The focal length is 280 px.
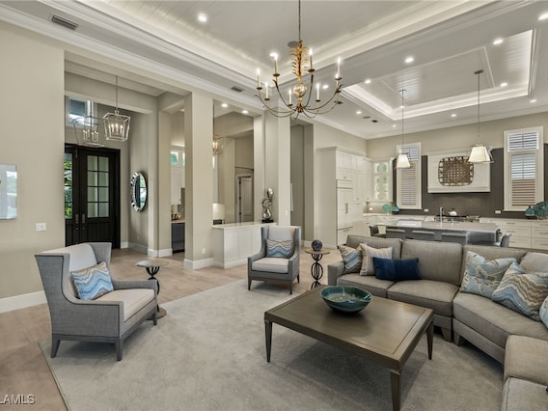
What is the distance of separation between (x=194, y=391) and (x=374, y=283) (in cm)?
214

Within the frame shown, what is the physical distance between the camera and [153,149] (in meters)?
6.92

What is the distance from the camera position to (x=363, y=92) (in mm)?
6548

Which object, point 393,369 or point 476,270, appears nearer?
point 393,369

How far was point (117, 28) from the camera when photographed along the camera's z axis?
152 inches

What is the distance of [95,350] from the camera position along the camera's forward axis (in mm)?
2608

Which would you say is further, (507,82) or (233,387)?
(507,82)

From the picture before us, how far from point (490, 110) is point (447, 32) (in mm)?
4614

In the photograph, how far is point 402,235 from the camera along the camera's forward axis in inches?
200

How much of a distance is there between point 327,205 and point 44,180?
617cm

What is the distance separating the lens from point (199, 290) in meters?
4.29

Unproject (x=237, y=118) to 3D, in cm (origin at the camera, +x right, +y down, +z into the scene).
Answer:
(-105, -254, 811)

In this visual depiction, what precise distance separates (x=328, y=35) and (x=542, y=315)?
4.36 meters

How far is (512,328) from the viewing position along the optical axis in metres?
2.09

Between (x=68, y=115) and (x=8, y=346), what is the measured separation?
19.5 ft

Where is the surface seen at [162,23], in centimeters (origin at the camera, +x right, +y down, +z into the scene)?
(-166, -271, 418)

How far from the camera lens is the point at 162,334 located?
9.54 ft

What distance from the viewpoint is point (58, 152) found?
154 inches

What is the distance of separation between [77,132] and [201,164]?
3.83 meters

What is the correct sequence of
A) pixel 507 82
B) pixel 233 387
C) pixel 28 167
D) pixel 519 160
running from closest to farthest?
pixel 233 387 < pixel 28 167 < pixel 507 82 < pixel 519 160

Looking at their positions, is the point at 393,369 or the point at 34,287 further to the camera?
the point at 34,287

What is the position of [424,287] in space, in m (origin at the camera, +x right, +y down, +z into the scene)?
(1.61, 0.87, 2.96)

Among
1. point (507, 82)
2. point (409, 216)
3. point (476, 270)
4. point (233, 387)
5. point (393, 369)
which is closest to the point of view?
point (393, 369)
